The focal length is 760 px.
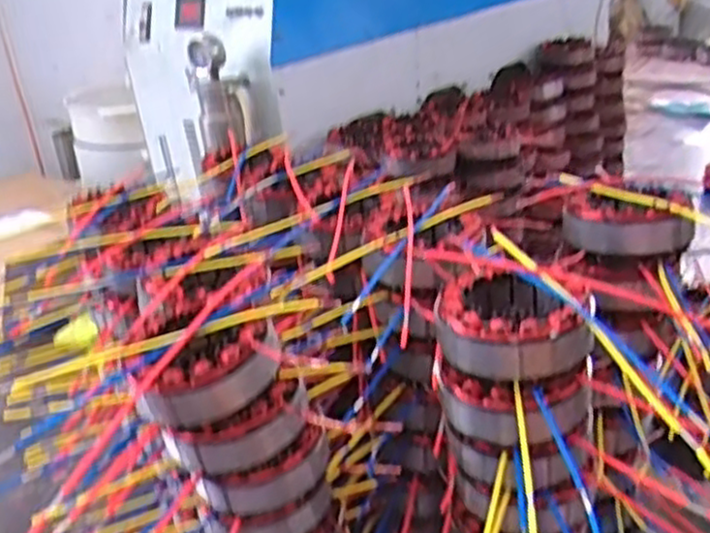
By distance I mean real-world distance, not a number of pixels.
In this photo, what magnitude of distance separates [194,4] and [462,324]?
749mm

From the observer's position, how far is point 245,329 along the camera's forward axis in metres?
0.426

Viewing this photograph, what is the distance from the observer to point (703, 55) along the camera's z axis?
2036 millimetres

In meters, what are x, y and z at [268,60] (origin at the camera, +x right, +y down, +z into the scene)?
(-0.103, -0.245, 0.910)

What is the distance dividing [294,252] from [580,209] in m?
0.203

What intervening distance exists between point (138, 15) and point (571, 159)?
2.232 feet

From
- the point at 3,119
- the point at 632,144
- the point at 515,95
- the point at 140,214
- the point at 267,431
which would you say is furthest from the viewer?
the point at 3,119

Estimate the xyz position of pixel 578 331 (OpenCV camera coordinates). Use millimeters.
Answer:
(121, 36, 413)

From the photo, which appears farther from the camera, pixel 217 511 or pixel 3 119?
pixel 3 119

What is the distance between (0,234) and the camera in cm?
112.8

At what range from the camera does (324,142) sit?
952 mm

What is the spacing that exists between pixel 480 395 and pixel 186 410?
6.33 inches

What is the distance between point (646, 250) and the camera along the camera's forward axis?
52.2cm

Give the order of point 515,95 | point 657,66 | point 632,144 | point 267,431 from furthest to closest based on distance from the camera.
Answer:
1. point 657,66
2. point 632,144
3. point 515,95
4. point 267,431

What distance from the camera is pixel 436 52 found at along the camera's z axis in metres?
1.082

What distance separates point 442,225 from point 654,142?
0.904 metres

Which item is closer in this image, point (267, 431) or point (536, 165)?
point (267, 431)

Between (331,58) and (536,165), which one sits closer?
(331,58)

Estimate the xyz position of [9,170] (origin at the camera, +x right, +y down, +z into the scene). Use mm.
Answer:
(-700, -195, 1551)

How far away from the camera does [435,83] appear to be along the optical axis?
110.6 cm

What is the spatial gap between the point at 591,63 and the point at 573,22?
0.122m

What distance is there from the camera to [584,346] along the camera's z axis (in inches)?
16.37

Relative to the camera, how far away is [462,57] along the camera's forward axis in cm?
111.8
